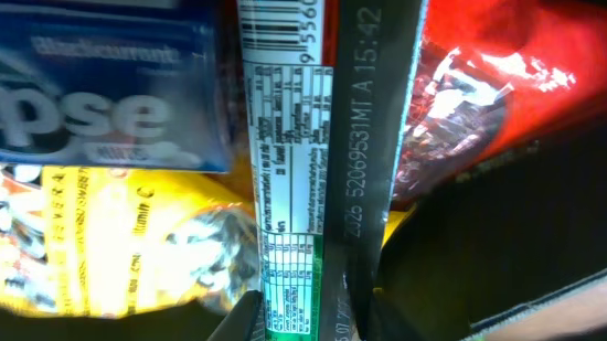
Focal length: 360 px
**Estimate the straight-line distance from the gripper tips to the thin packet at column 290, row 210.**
Roughly 0.035 metres

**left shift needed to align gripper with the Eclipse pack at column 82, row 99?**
Yes

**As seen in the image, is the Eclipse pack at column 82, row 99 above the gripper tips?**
Yes

